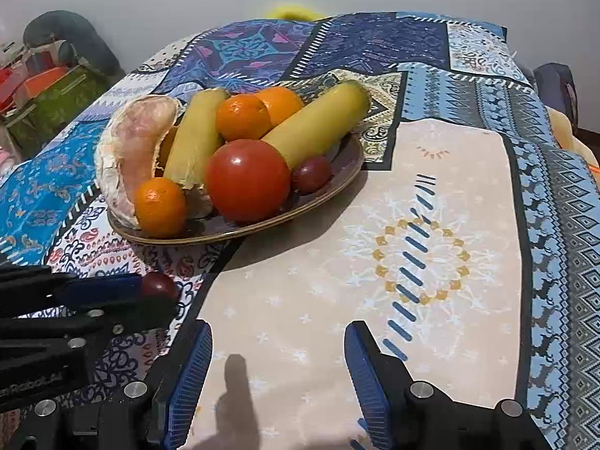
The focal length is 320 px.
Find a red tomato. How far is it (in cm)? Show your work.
Location: (246, 174)
Opposite edges: (210, 198), (285, 161)
Apparent span = sqrt((285 - 210)**2 + (198 - 161)**2) = 84 px
Real span ~ 4.5 cm
Distance from the camera = focal length * real span / apparent span = 320 * 4.5 / 84 = 17.1 cm
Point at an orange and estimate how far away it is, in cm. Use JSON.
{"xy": [243, 116], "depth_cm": 19.3}
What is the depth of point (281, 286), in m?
0.162
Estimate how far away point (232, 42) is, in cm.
42.8
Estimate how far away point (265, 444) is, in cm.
11.8
